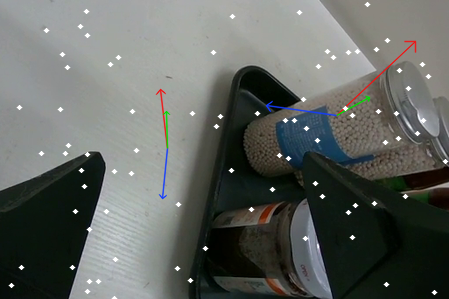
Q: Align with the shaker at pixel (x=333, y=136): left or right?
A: right
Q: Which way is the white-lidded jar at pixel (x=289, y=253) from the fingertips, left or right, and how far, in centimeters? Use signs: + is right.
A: 5.0
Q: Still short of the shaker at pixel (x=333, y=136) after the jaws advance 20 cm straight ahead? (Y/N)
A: N.
